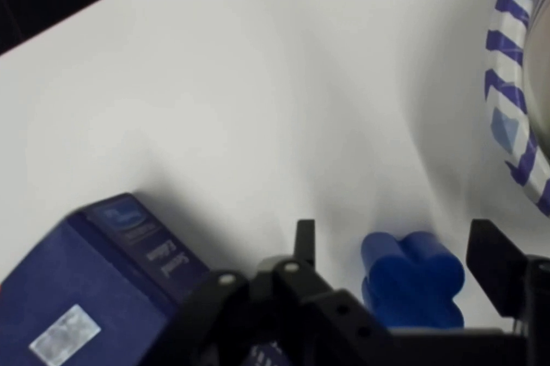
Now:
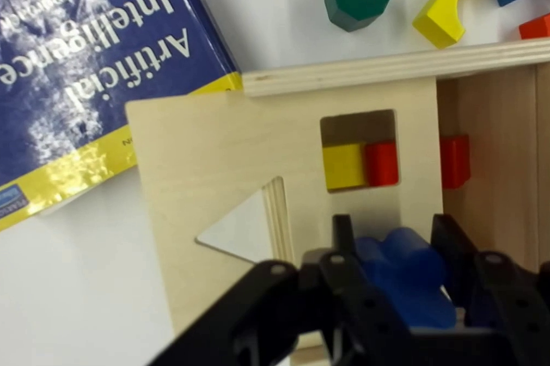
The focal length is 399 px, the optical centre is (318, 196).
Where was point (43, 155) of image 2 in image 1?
out of view
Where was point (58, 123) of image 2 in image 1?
out of view
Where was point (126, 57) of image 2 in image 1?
out of view
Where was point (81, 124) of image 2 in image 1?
out of view
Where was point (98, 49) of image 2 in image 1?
out of view
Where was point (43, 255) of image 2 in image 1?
out of view
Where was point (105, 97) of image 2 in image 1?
out of view
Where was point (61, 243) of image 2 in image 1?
out of view
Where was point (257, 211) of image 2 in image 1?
out of view
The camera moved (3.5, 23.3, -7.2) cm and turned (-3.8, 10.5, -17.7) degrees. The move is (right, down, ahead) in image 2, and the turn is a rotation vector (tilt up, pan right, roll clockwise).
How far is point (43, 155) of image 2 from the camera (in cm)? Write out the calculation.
Same point in image 1: out of view, so can't triangulate
Depth ≈ 24.4 cm
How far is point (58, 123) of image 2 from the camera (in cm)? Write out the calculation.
Same point in image 1: out of view, so can't triangulate
Depth ≈ 24.2 cm
